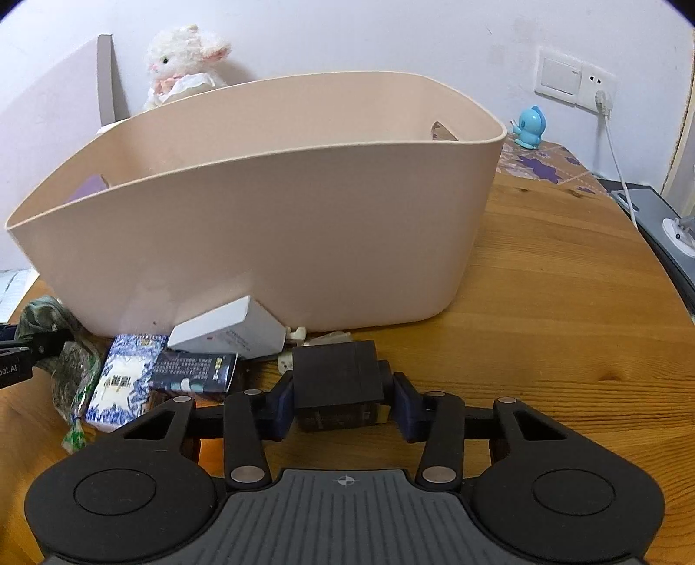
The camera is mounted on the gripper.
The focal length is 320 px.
Q: Answer this for the image: the point at (584,300) closer to the camera than the bin at (278,209)?
A: nope
Q: Could you work out the distance between the point at (584,300) and the bin at (278,209)?
A: Looks like 23.0 cm.
Q: please estimate depth for the point at (557,392)
A: 15.8 cm, roughly.
Q: The point at (443,174) or the point at (149,277), which one's closer?
A: The point at (443,174) is nearer.
Q: Let me know the depth of the point at (239,275).
A: Close to 14.0 cm.
Q: Now find how far the point at (443,174) is from the point at (239,275).
A: Approximately 9.6 cm.
